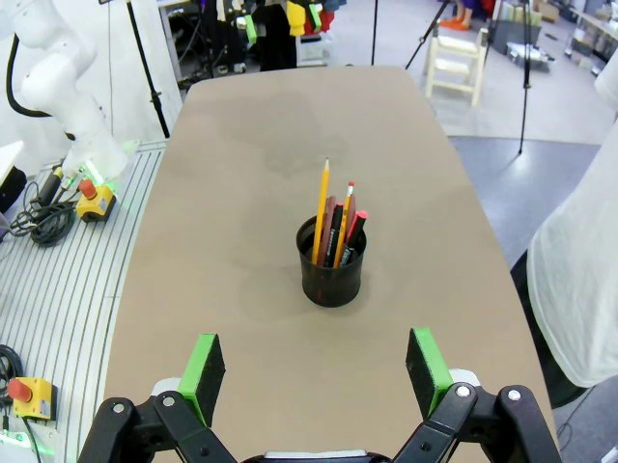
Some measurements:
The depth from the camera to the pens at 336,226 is 0.429 m.
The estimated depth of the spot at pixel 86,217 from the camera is 0.756 m.
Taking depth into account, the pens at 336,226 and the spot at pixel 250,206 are 0.208 m apart.
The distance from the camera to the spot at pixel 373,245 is 0.522 m.
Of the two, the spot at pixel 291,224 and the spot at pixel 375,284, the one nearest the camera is the spot at pixel 375,284.
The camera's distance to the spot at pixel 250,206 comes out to 0.584 m.
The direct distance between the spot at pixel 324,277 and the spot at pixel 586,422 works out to 1.588 m.
